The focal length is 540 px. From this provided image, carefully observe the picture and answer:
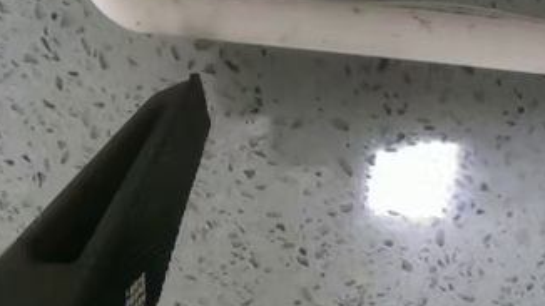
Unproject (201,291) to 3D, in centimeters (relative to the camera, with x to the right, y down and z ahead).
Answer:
(-2.2, 4.4, 18.2)

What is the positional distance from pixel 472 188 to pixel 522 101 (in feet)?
0.096

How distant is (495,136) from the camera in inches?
5.72

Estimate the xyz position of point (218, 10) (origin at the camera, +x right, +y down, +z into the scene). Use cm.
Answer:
(-1.1, -3.0, 11.5)

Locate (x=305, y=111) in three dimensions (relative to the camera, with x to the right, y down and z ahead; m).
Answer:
(0.010, -0.012, 0.153)

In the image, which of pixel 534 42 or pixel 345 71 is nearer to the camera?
pixel 534 42

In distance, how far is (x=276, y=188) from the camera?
6.45 inches

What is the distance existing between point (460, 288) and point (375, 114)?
0.063m

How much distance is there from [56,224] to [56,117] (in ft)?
0.276

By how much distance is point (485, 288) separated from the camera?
164mm

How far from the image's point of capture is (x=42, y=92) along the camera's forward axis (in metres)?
0.165

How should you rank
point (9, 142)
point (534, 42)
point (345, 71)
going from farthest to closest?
point (9, 142)
point (345, 71)
point (534, 42)

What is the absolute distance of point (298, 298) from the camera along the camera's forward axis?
0.177 metres

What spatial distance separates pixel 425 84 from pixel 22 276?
0.104m

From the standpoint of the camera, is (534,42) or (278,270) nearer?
(534,42)

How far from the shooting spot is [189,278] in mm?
181

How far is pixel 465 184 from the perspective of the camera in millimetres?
152

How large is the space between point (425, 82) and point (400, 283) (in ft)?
0.213

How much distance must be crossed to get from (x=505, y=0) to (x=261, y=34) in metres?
0.066

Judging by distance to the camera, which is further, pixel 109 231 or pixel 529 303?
pixel 529 303

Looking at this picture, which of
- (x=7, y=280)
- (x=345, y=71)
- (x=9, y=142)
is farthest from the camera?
(x=9, y=142)

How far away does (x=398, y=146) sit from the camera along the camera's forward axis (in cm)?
15.2

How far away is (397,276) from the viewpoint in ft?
0.551
